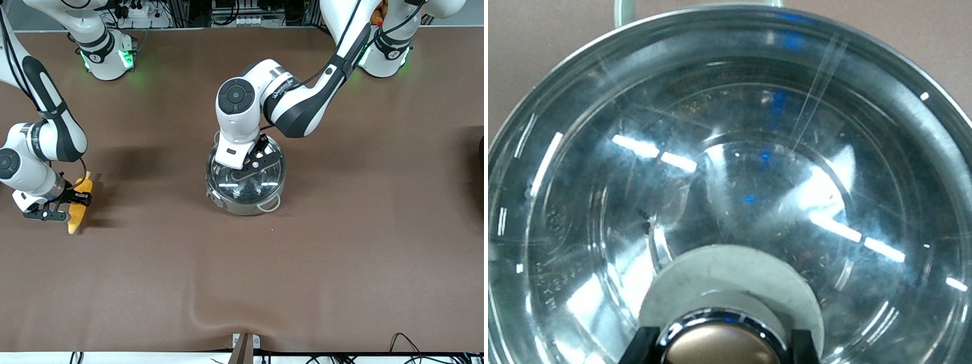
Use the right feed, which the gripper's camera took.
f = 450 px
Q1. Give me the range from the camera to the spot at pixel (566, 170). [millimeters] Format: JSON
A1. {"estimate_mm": 212}

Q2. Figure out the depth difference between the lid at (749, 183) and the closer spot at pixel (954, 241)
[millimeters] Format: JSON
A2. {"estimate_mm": 61}

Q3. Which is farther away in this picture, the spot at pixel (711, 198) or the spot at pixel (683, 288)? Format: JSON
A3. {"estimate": "spot at pixel (711, 198)"}

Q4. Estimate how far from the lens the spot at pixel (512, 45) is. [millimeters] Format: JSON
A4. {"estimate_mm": 321}

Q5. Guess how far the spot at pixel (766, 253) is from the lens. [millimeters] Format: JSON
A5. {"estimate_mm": 151}

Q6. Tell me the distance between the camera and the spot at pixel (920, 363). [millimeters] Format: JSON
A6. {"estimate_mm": 210}

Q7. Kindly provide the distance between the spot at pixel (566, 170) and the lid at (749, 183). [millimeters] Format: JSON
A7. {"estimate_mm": 101}

